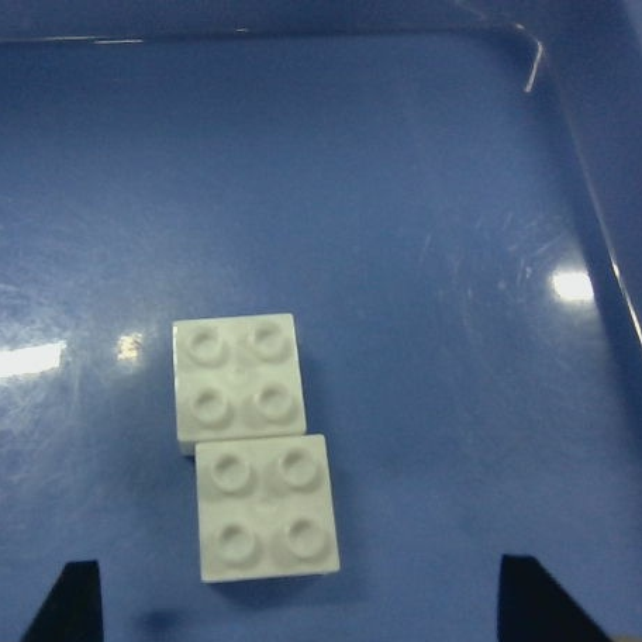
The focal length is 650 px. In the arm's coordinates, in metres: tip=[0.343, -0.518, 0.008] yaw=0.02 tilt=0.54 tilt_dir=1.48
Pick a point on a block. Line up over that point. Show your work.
Block: at (265, 493)
Where the gripper would land: (296, 573)
Error right in the picture ≈ -0.009 m
Error up in the picture ≈ 0.017 m
Picture right, in the arm's axes = (cos(yaw), sin(yaw)) = (cos(0.02), sin(0.02)) = (1.000, 0.020)
Picture up, in the arm's axes = (-sin(yaw), cos(yaw)) = (-0.020, 1.000)
Move = error right · picture right + error up · picture up = -0.009 · (1.000, 0.020) + 0.017 · (-0.020, 1.000) = (-0.009, 0.017) m
Target = tip + move = (0.343, -0.518) + (-0.009, 0.017) = (0.334, -0.501) m
Length of the move = √((-0.009)² + 0.017²) = 0.019 m
Already lined up (within 0.02 m)? 0.019 < 0.02, so yes
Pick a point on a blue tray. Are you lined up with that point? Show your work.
Blue tray: at (452, 183)
Where the gripper would land: (296, 573)
Error right in the picture ≈ 0.056 m
Error up in the picture ≈ 0.119 m
Picture right, in the arm's axes = (cos(yaw), sin(yaw)) = (cos(0.02), sin(0.02)) = (1.000, 0.020)
Picture up, in the arm's axes = (-sin(yaw), cos(yaw)) = (-0.020, 1.000)
Move = error right · picture right + error up · picture up = 0.056 · (1.000, 0.020) + 0.119 · (-0.020, 1.000) = (0.054, 0.120) m
Target = tip + move = (0.343, -0.518) + (0.054, 0.120) = (0.397, -0.398) m
Length of the move = √(0.054² + 0.120²) = 0.132 m
Lined up (within 0.02 m)? 0.132 ≥ 0.02, so no
